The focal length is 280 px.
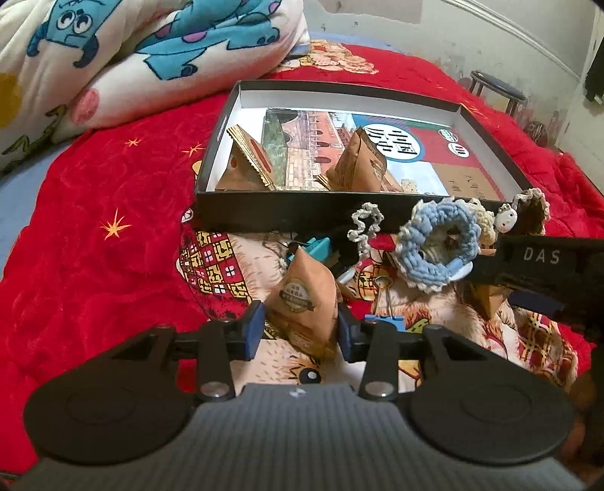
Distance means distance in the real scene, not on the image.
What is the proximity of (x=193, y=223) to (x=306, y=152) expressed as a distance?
13.7 centimetres

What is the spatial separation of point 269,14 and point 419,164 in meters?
0.318

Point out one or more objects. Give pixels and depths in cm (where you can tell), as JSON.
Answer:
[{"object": "red bedspread", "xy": [87, 242], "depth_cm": 17.4}, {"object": "black box", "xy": [302, 215], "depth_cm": 20.0}, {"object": "blue crochet ring", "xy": [434, 246]}]

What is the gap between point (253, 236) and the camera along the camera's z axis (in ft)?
0.685

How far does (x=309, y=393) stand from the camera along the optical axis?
0.195ft

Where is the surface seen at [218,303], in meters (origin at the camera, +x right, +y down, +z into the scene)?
(-0.052, 0.041, 0.176)

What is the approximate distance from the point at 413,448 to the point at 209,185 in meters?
0.213

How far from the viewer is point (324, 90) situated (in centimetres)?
33.4

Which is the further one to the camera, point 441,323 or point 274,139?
point 274,139

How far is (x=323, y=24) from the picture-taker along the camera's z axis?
0.963m

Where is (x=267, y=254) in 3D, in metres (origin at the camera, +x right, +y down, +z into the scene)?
(-0.022, 0.010, 0.200)

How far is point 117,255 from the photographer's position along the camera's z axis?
18.1 centimetres

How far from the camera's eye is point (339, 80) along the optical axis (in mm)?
440

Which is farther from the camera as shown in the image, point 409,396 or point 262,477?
point 409,396

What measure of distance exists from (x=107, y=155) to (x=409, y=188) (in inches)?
12.97

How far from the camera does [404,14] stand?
0.950m

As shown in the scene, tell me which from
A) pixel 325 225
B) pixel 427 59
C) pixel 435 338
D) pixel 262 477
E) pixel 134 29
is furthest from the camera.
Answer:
pixel 427 59

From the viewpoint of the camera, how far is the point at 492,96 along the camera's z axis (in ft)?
4.492
